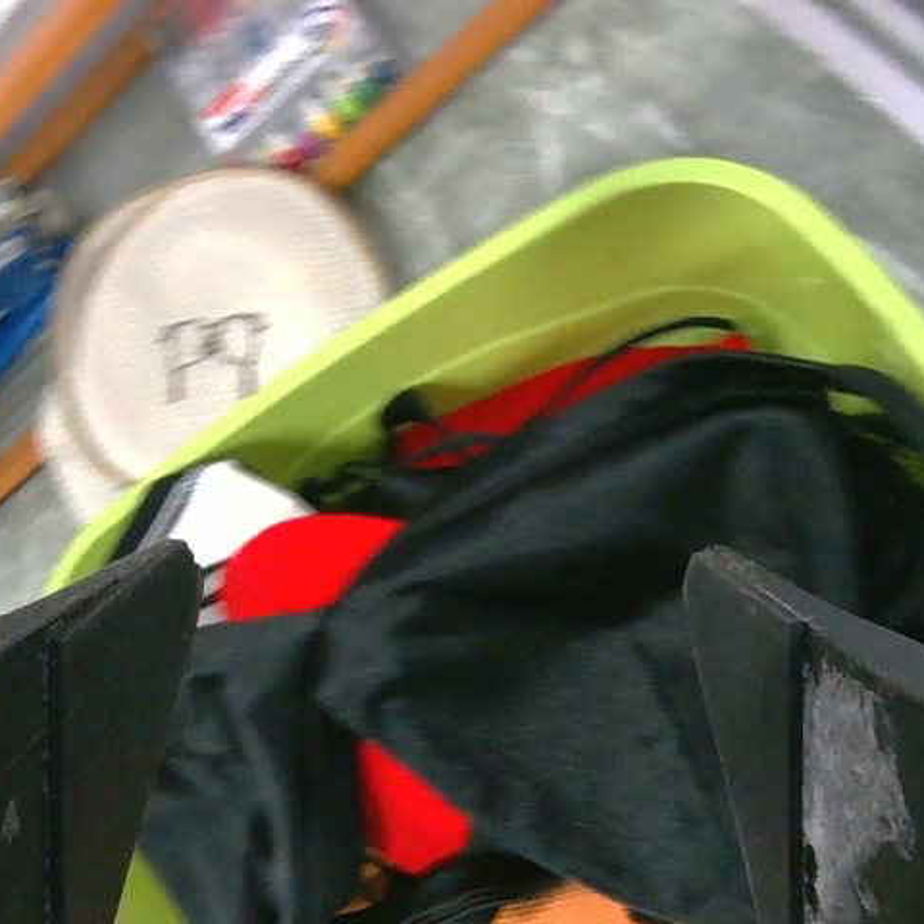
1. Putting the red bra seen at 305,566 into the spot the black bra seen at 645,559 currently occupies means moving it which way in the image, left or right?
Right.
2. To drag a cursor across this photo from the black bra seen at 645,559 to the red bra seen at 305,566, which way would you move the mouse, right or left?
Left.
